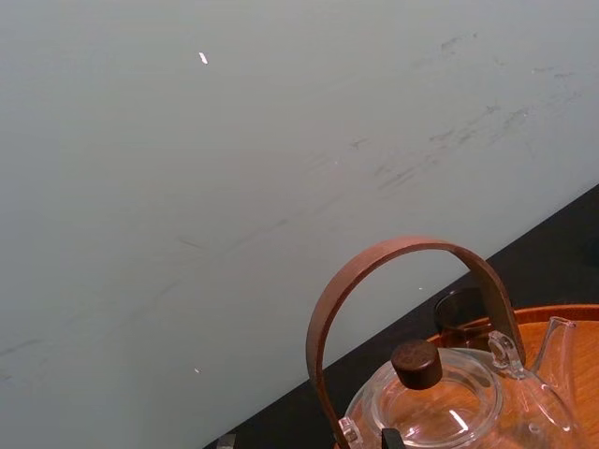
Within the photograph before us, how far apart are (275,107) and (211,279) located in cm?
18.5

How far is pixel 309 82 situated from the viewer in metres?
0.380

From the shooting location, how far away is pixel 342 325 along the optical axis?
40.3 cm

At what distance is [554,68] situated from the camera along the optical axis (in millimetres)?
482

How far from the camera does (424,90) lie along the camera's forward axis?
42.5 centimetres

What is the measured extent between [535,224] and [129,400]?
533mm

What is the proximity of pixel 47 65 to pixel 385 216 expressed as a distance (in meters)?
0.356

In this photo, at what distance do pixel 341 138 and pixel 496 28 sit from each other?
0.796 feet

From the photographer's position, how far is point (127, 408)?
1.157 ft

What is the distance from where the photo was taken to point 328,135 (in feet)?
1.298

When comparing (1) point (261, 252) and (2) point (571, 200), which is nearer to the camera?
(1) point (261, 252)

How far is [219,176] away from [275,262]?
0.105 meters

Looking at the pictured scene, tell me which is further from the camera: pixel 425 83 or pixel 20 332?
pixel 425 83

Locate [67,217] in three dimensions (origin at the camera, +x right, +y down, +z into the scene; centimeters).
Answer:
(-21.0, -0.6, 32.9)

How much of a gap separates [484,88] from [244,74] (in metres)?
0.294

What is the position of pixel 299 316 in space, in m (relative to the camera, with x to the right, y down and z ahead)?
(-0.004, 0.100, 0.405)

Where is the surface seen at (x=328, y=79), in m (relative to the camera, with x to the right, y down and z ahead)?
(0.027, -0.151, 0.386)

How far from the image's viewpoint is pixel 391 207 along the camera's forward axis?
0.431 m

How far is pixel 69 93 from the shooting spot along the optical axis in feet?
1.042

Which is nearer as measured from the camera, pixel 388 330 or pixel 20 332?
pixel 20 332

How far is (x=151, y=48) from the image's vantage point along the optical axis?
0.331 meters
